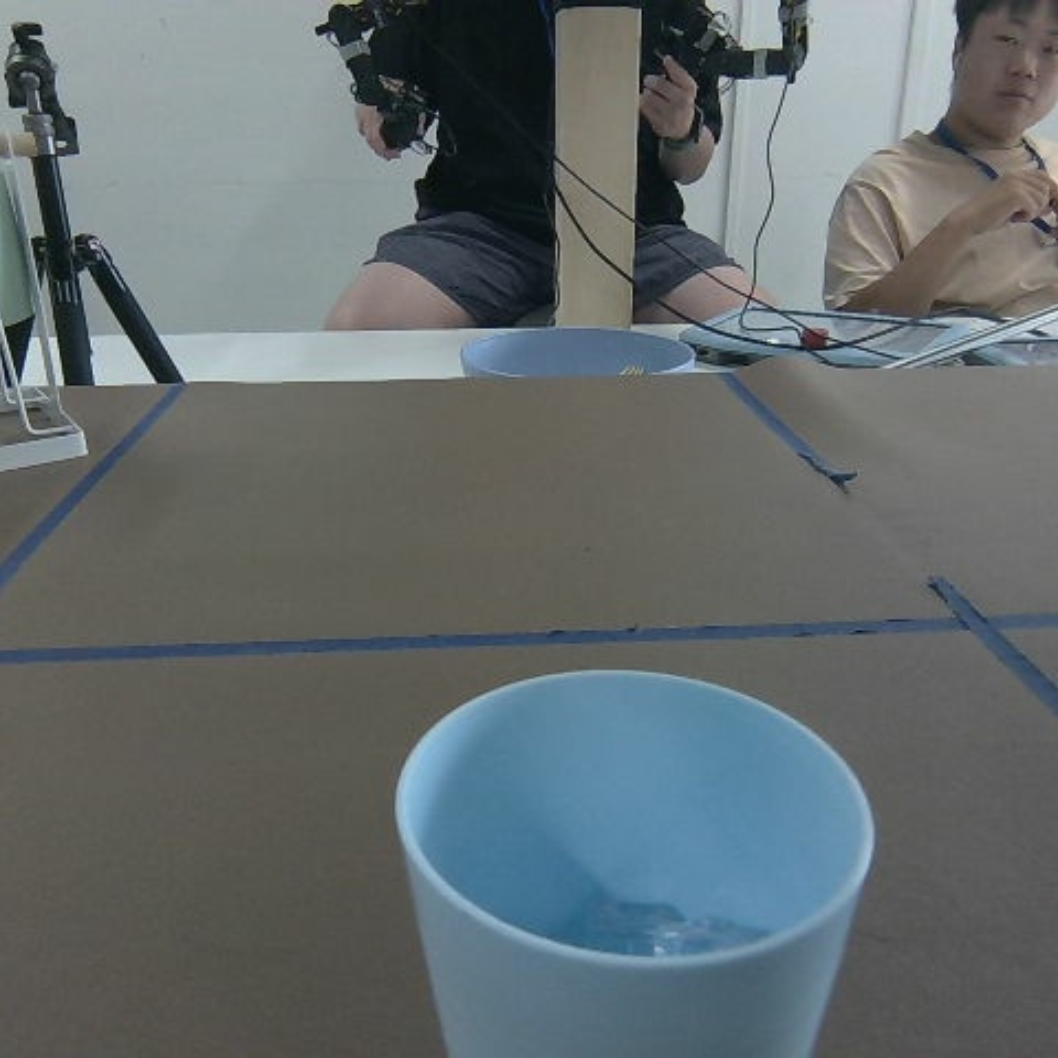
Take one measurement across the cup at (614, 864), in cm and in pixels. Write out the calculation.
Real span ≈ 7.5 cm
Endpoints: (406, 864), (867, 864)
Apparent span = 867 - 406 = 461 px
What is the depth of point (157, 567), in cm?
45.8
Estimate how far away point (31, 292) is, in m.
0.616
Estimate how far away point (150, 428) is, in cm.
64.9
